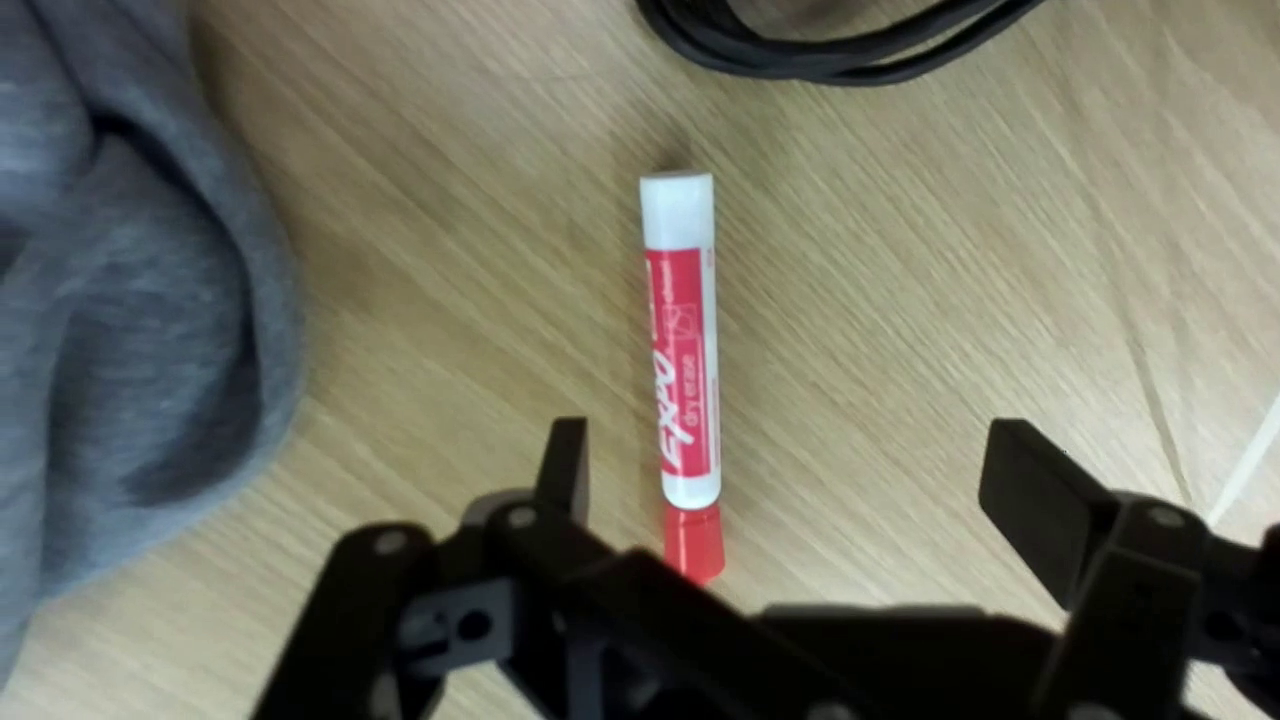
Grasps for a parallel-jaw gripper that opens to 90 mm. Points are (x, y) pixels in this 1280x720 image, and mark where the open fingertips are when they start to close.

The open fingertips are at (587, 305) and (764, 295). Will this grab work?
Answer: Yes

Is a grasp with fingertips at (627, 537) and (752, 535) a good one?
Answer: No

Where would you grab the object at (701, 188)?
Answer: [[615, 389], [750, 374]]

